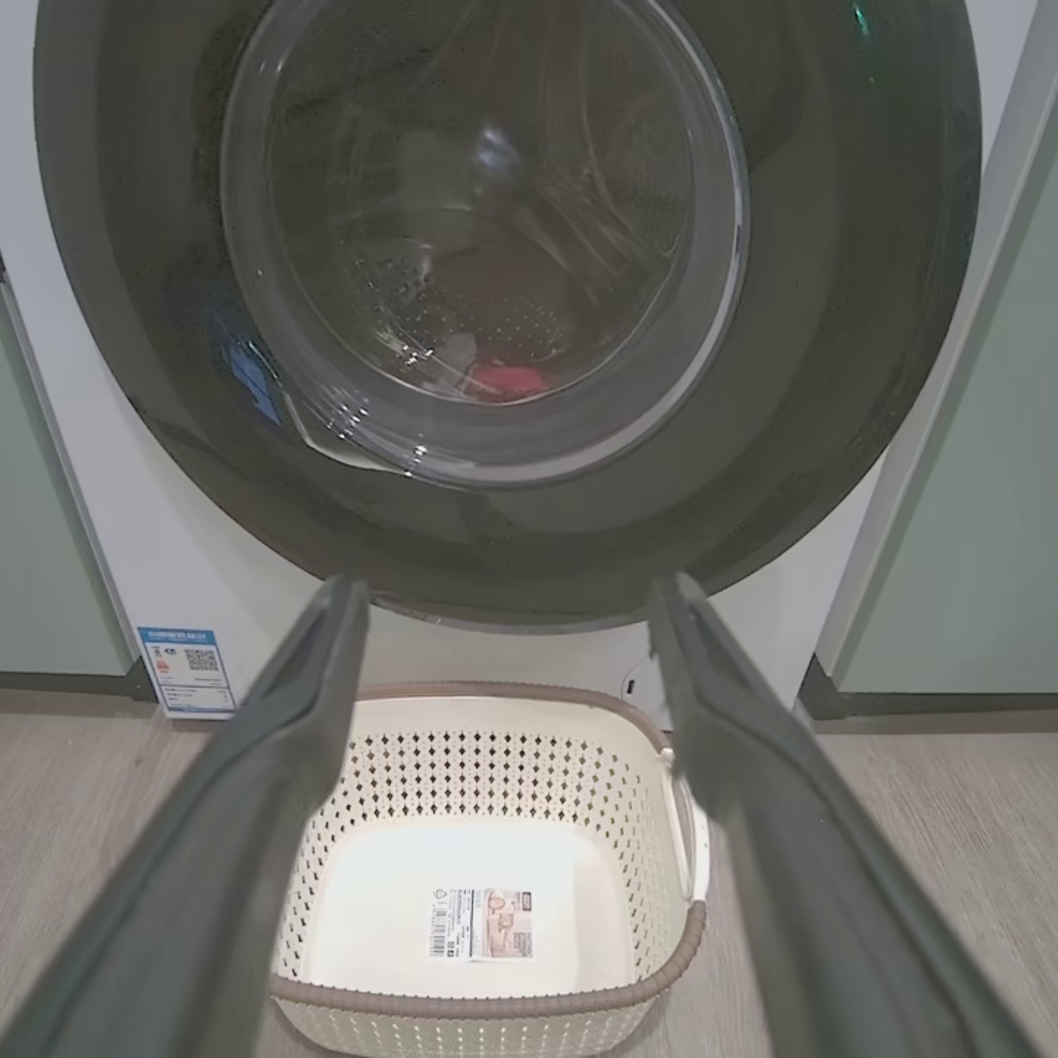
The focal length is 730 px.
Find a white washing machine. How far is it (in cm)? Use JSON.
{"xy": [482, 274], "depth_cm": 47.1}
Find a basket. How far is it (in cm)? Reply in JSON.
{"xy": [509, 803], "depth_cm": 61.9}
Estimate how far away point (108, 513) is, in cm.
54.5
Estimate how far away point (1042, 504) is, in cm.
55.2
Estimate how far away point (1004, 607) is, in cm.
61.3
